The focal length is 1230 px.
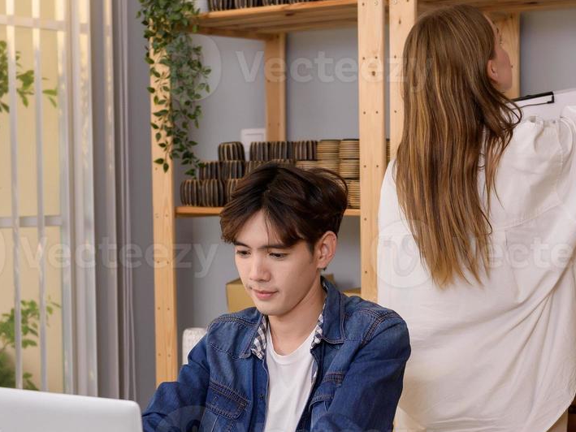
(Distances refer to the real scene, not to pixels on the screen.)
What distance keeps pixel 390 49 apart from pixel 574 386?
3.55 ft

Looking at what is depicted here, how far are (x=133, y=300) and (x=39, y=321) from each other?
43 cm

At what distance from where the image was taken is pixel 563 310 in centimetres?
276

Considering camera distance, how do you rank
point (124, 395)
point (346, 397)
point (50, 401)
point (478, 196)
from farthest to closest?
point (124, 395) → point (478, 196) → point (346, 397) → point (50, 401)

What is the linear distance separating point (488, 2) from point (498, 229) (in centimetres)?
91

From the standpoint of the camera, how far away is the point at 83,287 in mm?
4000

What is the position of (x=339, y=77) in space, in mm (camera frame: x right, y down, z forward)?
(165, -448, 4023)

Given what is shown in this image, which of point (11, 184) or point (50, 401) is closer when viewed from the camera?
point (50, 401)

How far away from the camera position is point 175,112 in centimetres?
377

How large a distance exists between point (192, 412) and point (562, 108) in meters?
1.25

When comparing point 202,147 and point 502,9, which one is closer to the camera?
point 502,9

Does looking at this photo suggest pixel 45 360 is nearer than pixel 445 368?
No

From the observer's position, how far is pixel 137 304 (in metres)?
4.24

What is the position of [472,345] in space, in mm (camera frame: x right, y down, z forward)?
(408, 287, 2729)

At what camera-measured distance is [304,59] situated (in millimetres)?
4115

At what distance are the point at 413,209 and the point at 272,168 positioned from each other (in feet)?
1.97

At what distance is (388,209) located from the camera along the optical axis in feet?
9.25

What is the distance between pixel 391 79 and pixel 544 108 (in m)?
0.46

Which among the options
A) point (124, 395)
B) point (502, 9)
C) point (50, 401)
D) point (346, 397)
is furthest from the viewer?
point (124, 395)

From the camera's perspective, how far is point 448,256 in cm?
267

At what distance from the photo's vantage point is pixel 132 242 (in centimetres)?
423

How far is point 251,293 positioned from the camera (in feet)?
7.05

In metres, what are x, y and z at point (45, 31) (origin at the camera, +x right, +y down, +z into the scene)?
(-0.77, -0.58, 3.90)
